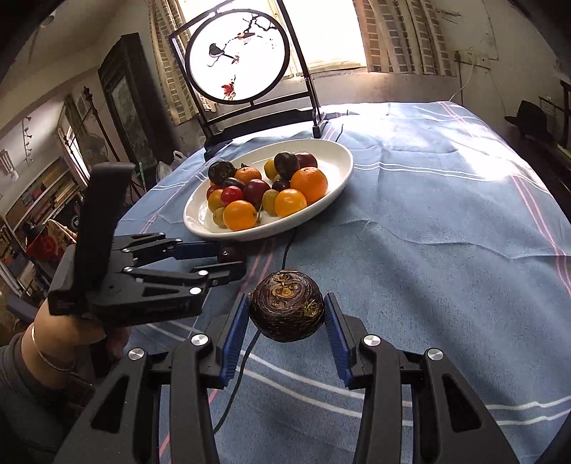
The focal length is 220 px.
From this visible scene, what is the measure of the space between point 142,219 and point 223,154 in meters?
0.27

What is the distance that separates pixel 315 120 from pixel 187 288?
0.48 meters

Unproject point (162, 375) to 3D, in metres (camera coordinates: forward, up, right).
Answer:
(0.060, -0.049, -0.046)

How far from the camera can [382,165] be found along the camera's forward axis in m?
0.30

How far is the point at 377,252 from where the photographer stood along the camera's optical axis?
0.589ft

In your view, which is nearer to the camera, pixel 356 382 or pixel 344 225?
pixel 356 382

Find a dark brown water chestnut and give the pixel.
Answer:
(286, 309)

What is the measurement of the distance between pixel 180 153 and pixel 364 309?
1498 millimetres

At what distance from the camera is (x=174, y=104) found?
1.03 metres

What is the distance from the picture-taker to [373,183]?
0.27 meters

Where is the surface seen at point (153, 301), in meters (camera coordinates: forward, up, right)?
(0.115, -0.036, -0.082)

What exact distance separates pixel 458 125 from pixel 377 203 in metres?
0.38

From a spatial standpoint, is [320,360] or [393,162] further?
[393,162]

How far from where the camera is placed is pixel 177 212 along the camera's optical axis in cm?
38.3

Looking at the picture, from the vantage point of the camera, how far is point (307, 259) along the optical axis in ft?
0.69

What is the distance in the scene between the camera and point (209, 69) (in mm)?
445

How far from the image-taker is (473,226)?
16.4 centimetres

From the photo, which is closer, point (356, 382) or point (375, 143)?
point (356, 382)
